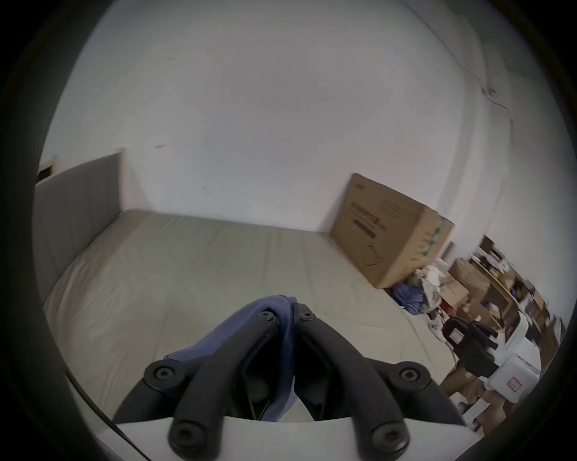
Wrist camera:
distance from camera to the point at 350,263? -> Its depth is about 38.4 in.
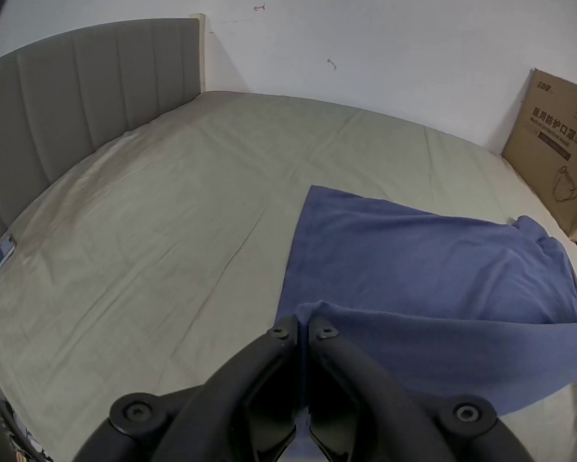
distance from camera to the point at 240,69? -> Its depth is about 34.1 in.
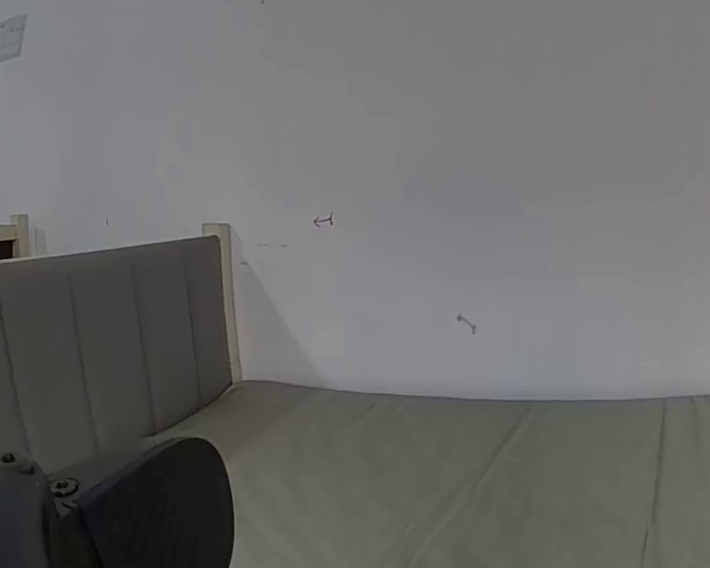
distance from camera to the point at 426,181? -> Its depth is about 44.2 in.
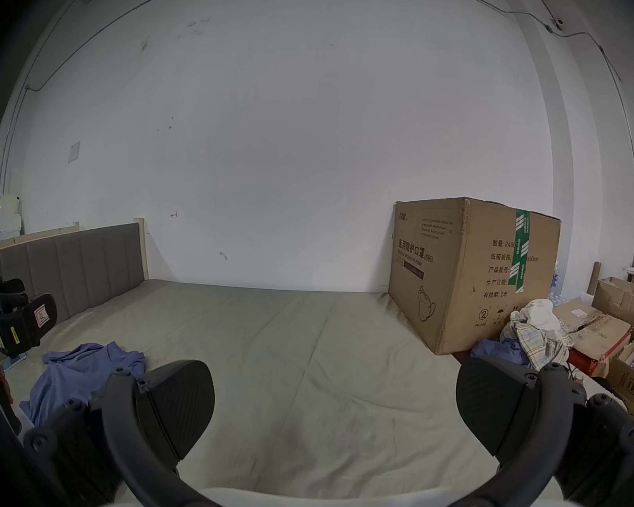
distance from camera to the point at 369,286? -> Its depth is about 47.5 in.
